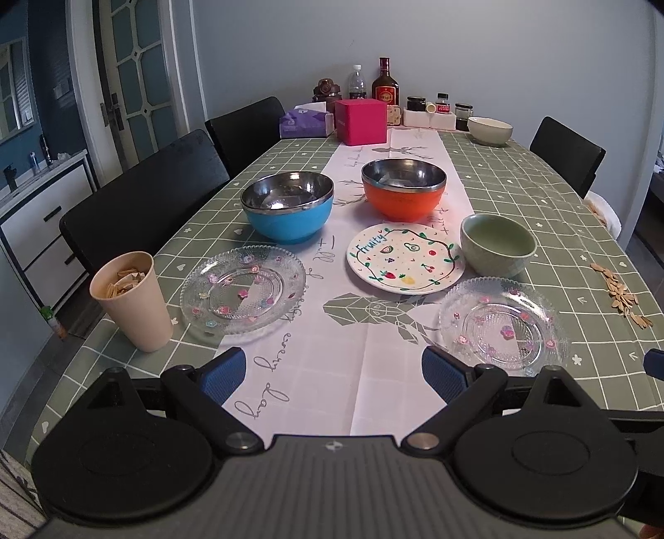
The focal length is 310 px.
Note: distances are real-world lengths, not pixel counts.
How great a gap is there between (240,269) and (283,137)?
669mm

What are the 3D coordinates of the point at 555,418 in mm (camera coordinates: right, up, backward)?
(55, -35, -56)

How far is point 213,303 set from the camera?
0.338 meters

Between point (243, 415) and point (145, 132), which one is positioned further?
point (145, 132)

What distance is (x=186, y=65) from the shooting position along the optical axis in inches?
39.57

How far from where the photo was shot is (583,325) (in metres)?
0.275

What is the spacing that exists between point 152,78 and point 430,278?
5.618 ft

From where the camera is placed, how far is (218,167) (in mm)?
641

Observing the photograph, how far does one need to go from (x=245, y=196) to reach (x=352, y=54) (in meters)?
0.887

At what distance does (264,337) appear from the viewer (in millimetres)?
302

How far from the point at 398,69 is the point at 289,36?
1.414 feet

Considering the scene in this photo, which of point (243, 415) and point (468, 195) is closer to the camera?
point (243, 415)

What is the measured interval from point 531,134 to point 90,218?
1384 millimetres

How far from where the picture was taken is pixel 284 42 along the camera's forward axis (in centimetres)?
92.2

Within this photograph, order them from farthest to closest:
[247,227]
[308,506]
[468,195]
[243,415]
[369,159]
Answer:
[369,159] → [468,195] → [247,227] → [243,415] → [308,506]

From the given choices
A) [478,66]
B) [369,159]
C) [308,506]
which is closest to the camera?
[308,506]

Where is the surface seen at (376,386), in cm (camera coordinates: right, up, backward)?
(3.7, -9.4, -25.3)

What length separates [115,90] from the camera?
1.264 meters

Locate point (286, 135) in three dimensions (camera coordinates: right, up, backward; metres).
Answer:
(-0.145, 0.441, -0.892)

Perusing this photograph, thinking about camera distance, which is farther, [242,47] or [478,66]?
[242,47]

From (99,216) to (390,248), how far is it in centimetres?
42.9

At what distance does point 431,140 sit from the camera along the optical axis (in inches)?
32.95

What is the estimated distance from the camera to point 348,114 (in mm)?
739
